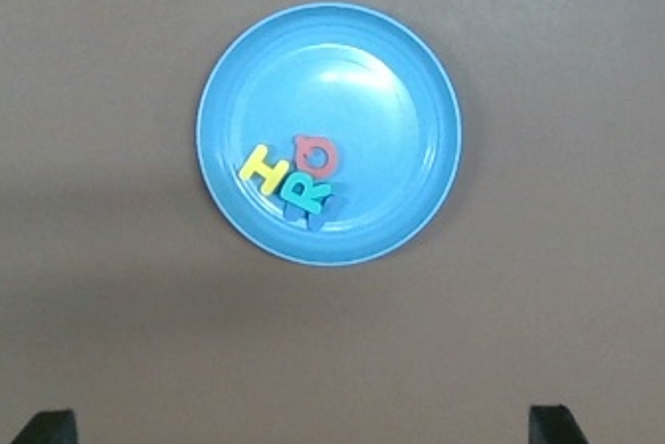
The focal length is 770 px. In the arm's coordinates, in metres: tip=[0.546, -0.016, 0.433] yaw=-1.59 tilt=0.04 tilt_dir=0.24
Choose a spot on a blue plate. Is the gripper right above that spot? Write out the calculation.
Blue plate: at (373, 86)
Spot straight below the gripper: (343, 174)
Gap right in the image: about 0.024 m
Gap up in the image: about 0.067 m
Image right, in the arm's axes = (cos(yaw), sin(yaw)) = (cos(-1.59), sin(-1.59)) = (-0.019, -1.000)
Image up, in the arm's axes = (-sin(yaw), cos(yaw)) = (1.000, -0.019)
Move = gap right * image right + gap up * image up = 0.024 * (-0.019, -1.000) + 0.067 * (1.000, -0.019) = (0.067, -0.025) m
Target = tip + move = (0.546, -0.016) + (0.067, -0.025) = (0.613, -0.041) m
Length of the move = sqrt(0.067^2 + (-0.025)^2) = 0.072 m
Lined up (within 0.02 m)? 0.072 >= 0.02, so no
